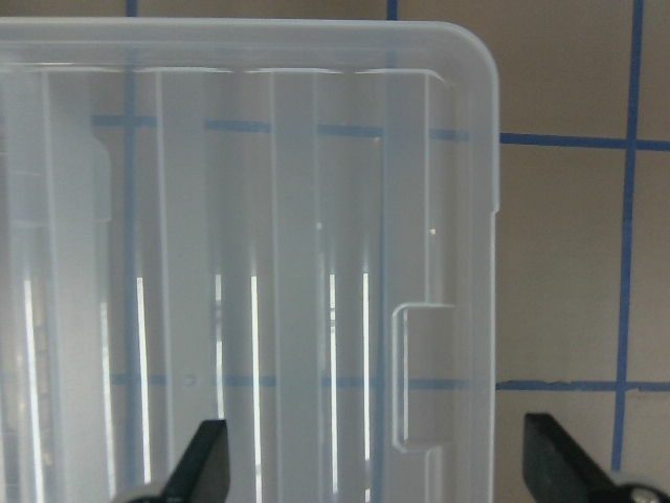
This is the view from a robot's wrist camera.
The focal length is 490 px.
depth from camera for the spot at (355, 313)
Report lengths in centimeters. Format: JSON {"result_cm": 46.3}
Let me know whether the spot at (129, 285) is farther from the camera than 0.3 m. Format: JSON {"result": true}
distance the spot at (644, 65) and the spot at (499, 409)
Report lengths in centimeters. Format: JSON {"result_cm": 36.2}
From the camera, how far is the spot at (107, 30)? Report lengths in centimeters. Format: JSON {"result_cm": 29.0}
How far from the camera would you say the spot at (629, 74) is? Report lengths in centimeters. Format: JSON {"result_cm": 46.8}
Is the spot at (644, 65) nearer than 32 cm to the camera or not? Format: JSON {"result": false}
